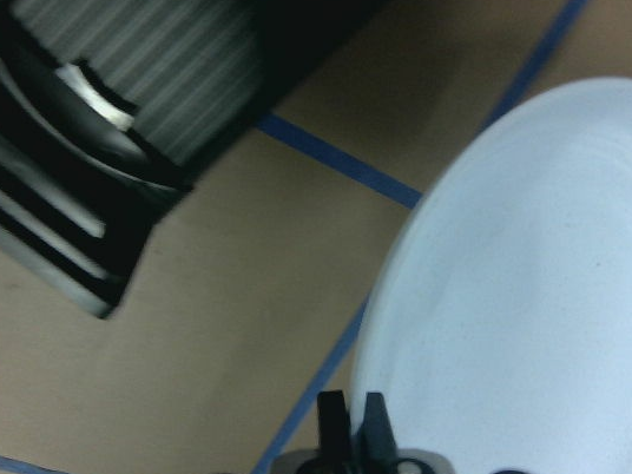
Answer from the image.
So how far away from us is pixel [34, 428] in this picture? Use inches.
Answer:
11.6 inches
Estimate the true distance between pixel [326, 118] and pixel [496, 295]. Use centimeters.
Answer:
12.0 centimeters
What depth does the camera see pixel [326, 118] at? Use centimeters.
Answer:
27.0 centimeters
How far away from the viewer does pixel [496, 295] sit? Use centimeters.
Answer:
20.8 centimeters
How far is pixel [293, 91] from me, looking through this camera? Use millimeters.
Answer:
262 millimeters
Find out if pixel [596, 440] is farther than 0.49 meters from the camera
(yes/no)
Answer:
no
